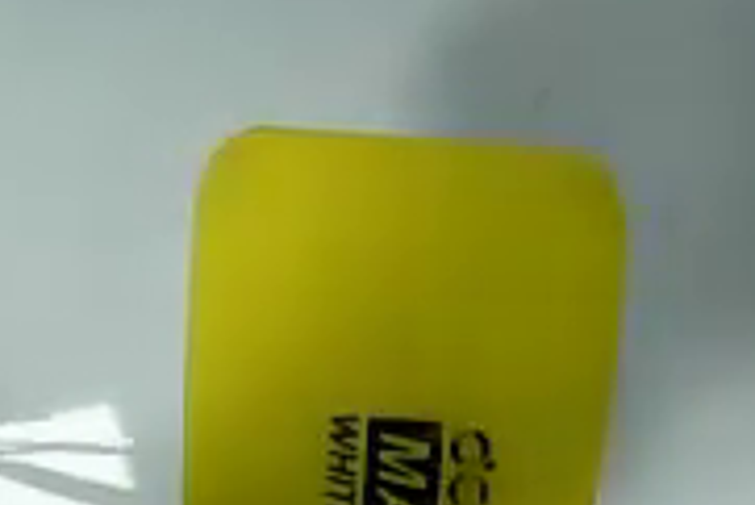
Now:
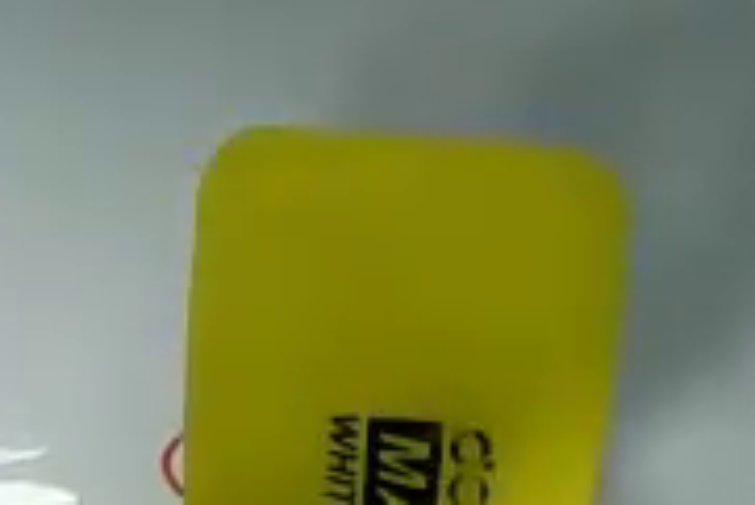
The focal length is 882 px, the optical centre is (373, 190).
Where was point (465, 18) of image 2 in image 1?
out of view
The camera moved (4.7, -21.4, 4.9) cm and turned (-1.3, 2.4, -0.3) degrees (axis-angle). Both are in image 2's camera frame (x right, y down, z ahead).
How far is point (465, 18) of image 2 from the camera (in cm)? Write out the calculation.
Match in image 1: out of view, so can't triangulate
Estimated depth ≈ 16.1 cm
